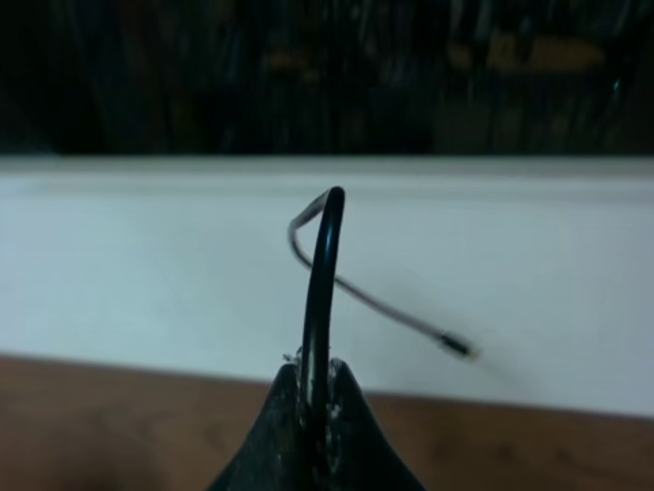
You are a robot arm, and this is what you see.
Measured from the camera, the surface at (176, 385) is 74cm away.
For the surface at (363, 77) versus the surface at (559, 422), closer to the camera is the surface at (363, 77).
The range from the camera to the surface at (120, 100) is 61cm.
